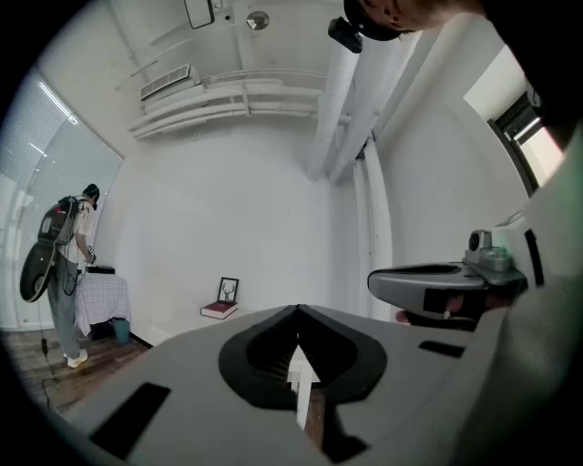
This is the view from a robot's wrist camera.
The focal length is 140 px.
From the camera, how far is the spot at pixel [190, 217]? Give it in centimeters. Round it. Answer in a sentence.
The distance between the lens and the spot at pixel [190, 217] is 114 centimeters.
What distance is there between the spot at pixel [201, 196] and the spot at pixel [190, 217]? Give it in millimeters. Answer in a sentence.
Measured in 3D, the distance from the spot at pixel [201, 196] to the spot at pixel [190, 217] is 244 millimeters.
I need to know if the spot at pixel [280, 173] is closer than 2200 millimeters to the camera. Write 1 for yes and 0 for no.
1
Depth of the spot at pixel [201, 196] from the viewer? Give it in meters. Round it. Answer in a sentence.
The camera is separated from the spot at pixel [201, 196] by 1.20 meters.
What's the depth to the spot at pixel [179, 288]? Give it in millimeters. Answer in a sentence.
The spot at pixel [179, 288] is at a depth of 983 millimeters.
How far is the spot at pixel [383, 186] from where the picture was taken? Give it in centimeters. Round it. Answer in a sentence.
The spot at pixel [383, 186] is at a depth of 69 centimeters.
